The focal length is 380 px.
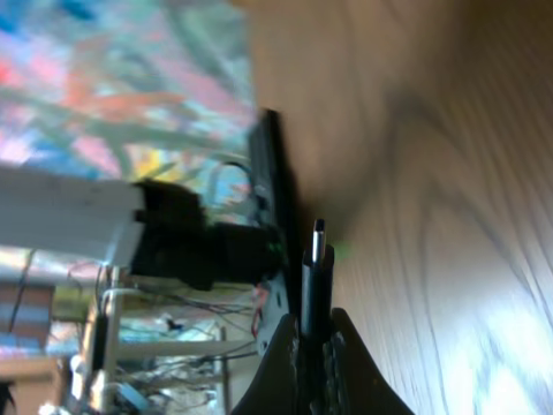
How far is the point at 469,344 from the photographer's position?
0.729 ft

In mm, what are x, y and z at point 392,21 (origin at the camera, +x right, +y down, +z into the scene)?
(107, -172, 336)

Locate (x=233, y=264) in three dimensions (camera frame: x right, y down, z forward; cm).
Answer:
(-4.1, 5.5, 36.3)

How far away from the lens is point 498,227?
8.61 inches

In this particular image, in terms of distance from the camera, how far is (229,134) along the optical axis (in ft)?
3.590

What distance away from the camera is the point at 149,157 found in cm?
116.0

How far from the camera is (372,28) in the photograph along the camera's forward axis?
0.360 meters

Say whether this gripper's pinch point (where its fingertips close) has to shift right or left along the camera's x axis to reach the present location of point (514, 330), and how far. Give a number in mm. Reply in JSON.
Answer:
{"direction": "right", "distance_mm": 127}

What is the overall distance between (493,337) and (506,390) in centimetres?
2.8

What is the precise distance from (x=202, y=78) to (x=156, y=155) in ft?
1.103

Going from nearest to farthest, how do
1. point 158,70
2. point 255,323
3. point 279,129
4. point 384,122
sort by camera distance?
1. point 384,122
2. point 255,323
3. point 279,129
4. point 158,70

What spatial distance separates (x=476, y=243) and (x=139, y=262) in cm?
25.0

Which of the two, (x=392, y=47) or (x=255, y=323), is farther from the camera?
(x=255, y=323)

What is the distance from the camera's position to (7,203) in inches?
10.36

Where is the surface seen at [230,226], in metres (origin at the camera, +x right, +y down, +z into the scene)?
(-0.045, 0.019, 0.382)

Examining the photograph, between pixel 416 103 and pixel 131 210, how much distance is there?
0.809 feet

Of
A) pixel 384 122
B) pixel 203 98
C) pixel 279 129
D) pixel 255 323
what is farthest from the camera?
pixel 203 98

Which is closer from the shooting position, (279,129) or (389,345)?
(389,345)

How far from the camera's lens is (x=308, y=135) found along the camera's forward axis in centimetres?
43.7

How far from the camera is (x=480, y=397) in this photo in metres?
0.211

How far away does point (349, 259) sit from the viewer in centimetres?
33.7

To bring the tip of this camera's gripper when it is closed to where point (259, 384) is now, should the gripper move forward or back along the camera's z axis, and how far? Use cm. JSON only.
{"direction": "back", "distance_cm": 2.9}

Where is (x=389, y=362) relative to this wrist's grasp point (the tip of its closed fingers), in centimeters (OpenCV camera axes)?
(7.9, 8.2, 18.0)

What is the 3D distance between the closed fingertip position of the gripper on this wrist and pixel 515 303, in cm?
17.0

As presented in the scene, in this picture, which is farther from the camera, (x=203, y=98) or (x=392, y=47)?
(x=203, y=98)

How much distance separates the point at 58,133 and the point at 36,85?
0.164 meters

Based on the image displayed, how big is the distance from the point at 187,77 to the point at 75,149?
429mm
